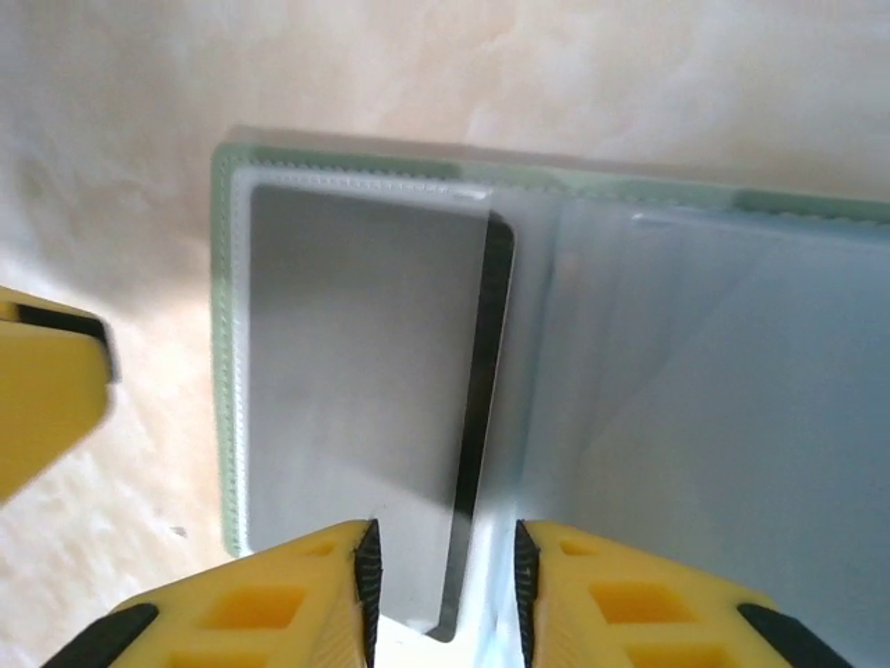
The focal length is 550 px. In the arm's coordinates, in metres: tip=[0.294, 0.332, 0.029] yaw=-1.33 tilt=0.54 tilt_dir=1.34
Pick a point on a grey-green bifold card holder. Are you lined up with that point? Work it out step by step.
Grey-green bifold card holder: at (467, 341)
Where the gripper would land: (488, 503)
Gap right in the picture ≈ -0.006 m
Gap up in the picture ≈ 0.031 m
Picture right, in the arm's axes = (cos(yaw), sin(yaw)) = (cos(-1.33), sin(-1.33)) = (0.238, -0.971)
Picture up, in the arm's axes = (-sin(yaw), cos(yaw)) = (0.971, 0.238)
Move = gap right * picture right + gap up * picture up = -0.006 * (0.238, -0.971) + 0.031 * (0.971, 0.238) = (0.029, 0.013) m
Target = tip + move = (0.294, 0.332) + (0.029, 0.013) = (0.323, 0.345) m
Distance to move = sqrt(0.029^2 + 0.013^2) = 0.032 m
Lined up (within 0.02 m)? 0.032 >= 0.02, so no
